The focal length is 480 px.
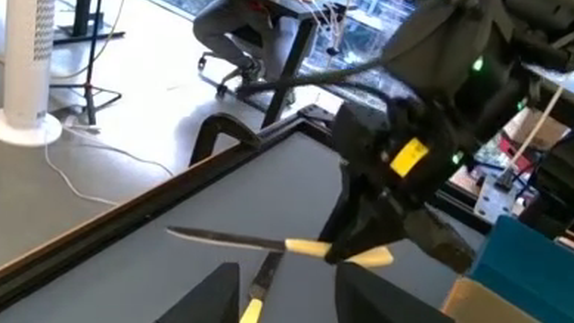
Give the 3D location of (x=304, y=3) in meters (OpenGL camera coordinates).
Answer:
(0.069, 0.681, -2.143)

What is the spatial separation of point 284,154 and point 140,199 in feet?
0.851

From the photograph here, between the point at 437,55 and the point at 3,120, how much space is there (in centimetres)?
203.8

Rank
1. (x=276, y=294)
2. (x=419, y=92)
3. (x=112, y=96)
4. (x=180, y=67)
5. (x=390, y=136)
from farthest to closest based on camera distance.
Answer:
(x=180, y=67)
(x=112, y=96)
(x=276, y=294)
(x=390, y=136)
(x=419, y=92)

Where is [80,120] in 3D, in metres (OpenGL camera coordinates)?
(-0.963, 0.193, -2.160)

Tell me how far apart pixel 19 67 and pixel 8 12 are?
0.663 ft

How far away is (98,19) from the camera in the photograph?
2.782 m

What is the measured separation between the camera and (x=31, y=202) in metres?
1.587

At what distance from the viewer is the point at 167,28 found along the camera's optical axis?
140.04 inches

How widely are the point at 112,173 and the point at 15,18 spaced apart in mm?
665

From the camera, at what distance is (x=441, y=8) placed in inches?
13.05

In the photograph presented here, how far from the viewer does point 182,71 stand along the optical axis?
9.959ft

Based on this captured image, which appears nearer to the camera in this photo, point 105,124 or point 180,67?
point 105,124

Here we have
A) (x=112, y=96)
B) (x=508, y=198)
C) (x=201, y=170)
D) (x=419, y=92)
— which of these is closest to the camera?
(x=419, y=92)

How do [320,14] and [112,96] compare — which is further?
[112,96]

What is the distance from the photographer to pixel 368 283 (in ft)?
0.307

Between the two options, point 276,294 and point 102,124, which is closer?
point 276,294

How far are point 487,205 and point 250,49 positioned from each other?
2.050m

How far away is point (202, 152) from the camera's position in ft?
2.134

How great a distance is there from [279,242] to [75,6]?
2.894 metres

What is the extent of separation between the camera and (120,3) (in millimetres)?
3333

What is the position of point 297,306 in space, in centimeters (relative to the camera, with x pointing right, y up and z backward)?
(0.9, -13.2, -43.1)

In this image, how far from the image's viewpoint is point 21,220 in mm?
1495
